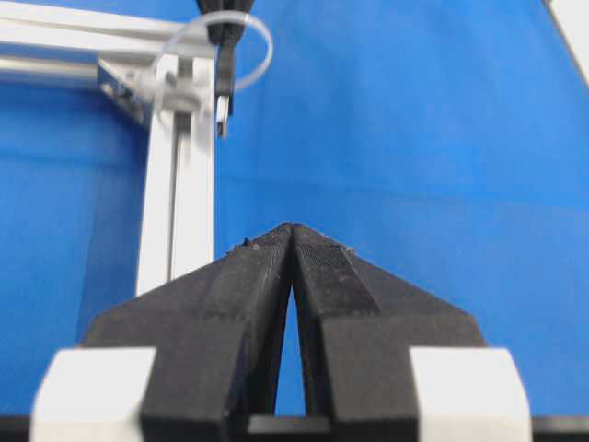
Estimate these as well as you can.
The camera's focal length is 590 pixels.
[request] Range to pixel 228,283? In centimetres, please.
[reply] I'd say 9.3 cm.
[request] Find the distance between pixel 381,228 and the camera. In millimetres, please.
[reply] Around 308 mm.
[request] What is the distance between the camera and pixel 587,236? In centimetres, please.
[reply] Approximately 34.0 cm.
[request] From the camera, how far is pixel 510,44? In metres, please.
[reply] Around 0.440 m.
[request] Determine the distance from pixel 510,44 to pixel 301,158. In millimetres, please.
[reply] About 221 mm, straight-line.
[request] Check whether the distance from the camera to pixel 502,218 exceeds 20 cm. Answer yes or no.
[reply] yes
